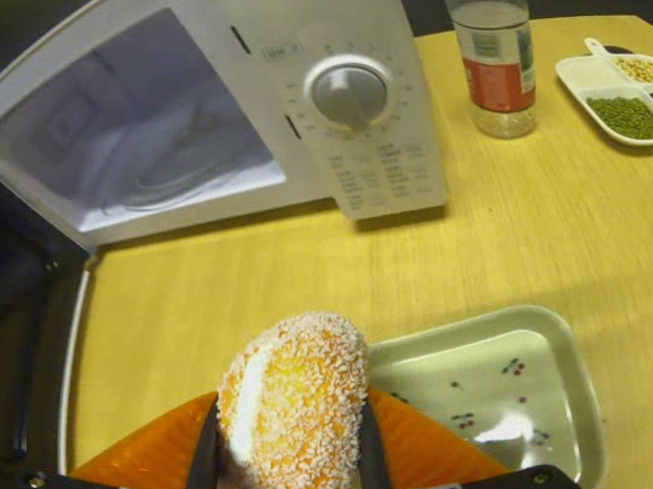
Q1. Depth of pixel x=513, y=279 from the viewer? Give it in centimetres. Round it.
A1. about 24 cm

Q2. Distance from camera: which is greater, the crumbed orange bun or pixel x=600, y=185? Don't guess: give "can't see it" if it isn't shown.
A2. pixel x=600, y=185

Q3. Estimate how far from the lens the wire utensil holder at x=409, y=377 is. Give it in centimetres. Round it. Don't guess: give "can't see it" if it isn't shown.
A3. can't see it

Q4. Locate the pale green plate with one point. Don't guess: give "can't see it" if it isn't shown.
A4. x=502, y=384

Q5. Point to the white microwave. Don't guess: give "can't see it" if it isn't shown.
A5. x=284, y=34

